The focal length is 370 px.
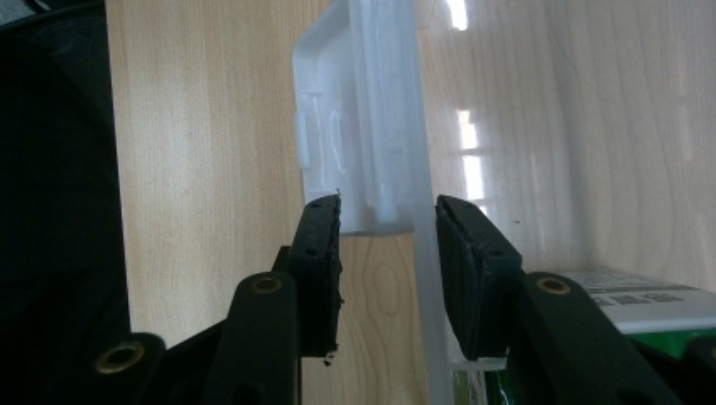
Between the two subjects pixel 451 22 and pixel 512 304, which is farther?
pixel 451 22

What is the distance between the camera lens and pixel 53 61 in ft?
0.925

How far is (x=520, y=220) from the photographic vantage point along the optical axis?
6.66 inches

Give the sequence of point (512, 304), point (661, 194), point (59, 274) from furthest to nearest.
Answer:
point (59, 274)
point (661, 194)
point (512, 304)

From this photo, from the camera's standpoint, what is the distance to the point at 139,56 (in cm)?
18.7

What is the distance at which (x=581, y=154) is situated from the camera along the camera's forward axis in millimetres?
168

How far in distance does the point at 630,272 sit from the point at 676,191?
0.042 metres

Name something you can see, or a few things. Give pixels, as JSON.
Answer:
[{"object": "latch", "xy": [355, 159]}]

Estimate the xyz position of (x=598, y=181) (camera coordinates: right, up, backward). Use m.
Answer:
(0.110, 0.010, -0.167)

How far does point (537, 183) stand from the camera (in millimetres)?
169

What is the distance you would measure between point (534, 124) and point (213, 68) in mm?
158

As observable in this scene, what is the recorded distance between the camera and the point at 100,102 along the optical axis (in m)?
0.273

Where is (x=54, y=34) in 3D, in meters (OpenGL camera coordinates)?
(-0.245, 0.136, -0.295)

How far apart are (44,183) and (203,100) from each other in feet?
0.467

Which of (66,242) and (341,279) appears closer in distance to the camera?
(341,279)

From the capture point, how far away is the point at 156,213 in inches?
7.23

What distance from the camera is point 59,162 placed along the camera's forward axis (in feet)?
0.801

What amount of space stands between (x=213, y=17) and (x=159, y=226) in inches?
4.30
